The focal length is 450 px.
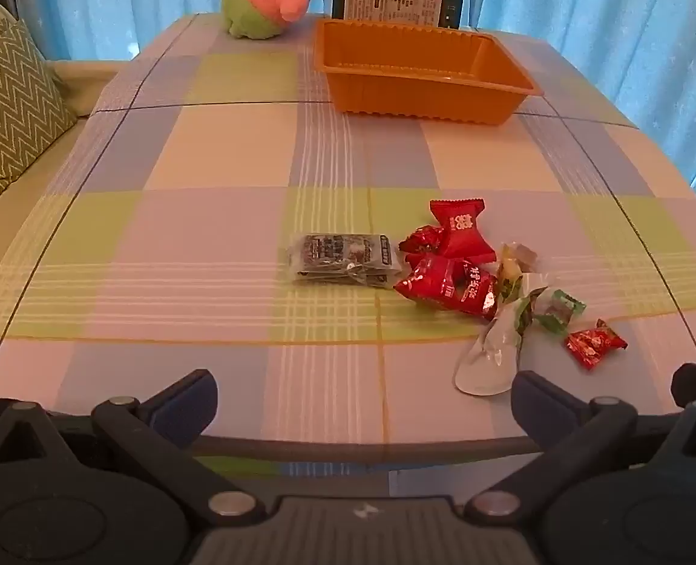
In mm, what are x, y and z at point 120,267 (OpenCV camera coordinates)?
(-192, -11, 347)

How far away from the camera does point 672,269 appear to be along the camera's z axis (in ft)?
1.259

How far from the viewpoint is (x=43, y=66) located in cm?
96.5

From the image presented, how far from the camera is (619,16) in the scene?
0.763 meters

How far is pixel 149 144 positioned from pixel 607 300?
50.2 centimetres

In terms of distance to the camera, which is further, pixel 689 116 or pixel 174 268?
pixel 689 116

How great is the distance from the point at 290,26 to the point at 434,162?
472 mm

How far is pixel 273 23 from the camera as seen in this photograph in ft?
2.118

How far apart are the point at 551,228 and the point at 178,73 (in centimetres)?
55.0

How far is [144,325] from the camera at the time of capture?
1.027ft

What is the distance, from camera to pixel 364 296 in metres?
0.345

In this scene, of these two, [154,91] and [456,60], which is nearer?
[154,91]

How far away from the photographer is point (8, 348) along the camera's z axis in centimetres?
28.3

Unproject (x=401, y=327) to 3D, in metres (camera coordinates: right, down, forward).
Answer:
(0.039, 0.033, 0.329)

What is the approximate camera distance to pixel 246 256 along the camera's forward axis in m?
0.365

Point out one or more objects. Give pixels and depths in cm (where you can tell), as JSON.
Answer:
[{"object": "empty orange tray", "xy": [419, 69]}, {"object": "small red candy", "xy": [594, 345], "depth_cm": 30.5}, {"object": "dark packet", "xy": [343, 258], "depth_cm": 34.0}, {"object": "dark box", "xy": [397, 3], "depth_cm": 60.1}, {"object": "green-and-white wrapper", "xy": [497, 341], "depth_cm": 30.3}]

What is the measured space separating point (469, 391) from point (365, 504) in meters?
0.248

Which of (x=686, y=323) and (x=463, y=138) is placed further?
(x=463, y=138)
